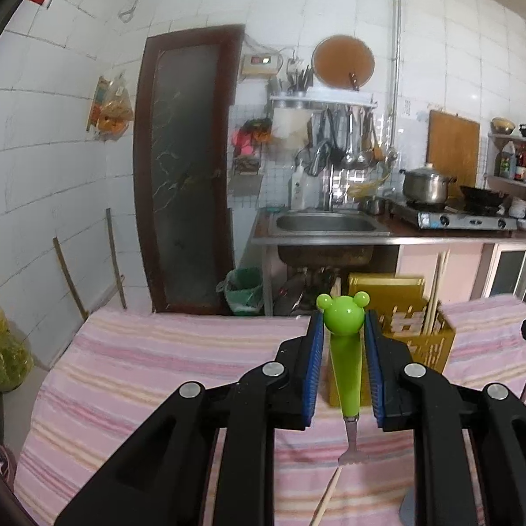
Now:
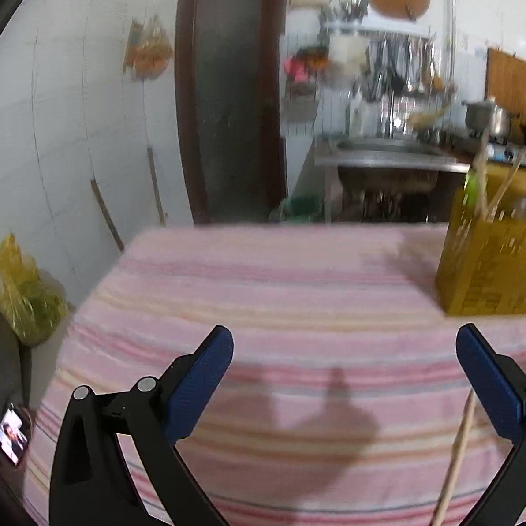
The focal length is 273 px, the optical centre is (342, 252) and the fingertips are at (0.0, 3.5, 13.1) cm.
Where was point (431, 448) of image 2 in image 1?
[295, 510]
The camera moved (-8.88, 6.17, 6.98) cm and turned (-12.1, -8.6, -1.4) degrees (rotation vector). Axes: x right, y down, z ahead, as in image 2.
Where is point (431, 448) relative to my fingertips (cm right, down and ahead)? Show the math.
Same point in image 1: (295, 510)
Lens distortion: too large to triangulate
Depth by eye ≈ 16.5 cm
Right of the camera ≈ 7.0 cm
Down from the camera ≈ 15.4 cm
From the fingertips = (right, down, depth) - fingertips = (7.0, 15.4, 16.5) - (0.0, 3.5, 13.1) = (7.0, 11.9, 3.4) cm
Between the fingers? no
